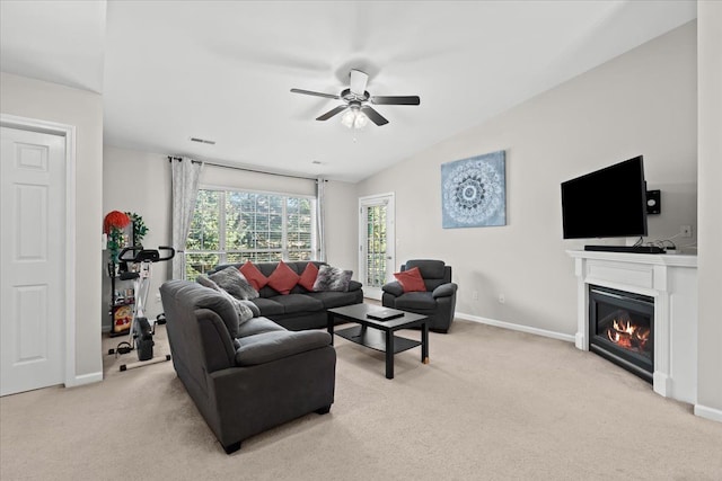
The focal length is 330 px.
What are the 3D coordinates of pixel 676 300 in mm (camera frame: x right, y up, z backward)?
(2474, -469, -2551)

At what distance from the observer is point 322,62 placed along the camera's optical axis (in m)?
3.22

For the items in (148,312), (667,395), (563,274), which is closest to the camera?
(667,395)

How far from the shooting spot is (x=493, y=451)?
1907mm

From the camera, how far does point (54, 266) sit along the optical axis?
275cm

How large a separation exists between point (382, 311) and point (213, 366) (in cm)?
194

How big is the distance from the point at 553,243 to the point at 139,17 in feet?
15.7

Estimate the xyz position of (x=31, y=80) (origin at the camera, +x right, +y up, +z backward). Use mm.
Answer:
(-2653, 1288, -2613)

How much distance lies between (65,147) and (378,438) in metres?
3.40

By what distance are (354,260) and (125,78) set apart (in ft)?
16.3

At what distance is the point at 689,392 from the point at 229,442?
3.30m

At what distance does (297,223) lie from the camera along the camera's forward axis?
6.47 m

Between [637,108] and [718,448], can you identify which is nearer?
[718,448]

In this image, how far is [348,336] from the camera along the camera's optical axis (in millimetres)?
3508

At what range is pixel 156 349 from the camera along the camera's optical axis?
3666mm

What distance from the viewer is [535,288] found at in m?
4.31

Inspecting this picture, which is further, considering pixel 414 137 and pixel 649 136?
pixel 414 137

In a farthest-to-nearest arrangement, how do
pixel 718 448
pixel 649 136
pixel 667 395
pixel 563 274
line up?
pixel 563 274
pixel 649 136
pixel 667 395
pixel 718 448

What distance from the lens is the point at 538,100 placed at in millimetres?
4270

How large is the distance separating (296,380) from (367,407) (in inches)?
25.2

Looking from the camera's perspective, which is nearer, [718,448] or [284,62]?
[718,448]

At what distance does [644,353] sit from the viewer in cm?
288

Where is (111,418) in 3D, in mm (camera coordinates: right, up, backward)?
(-1744, -1244, -2270)
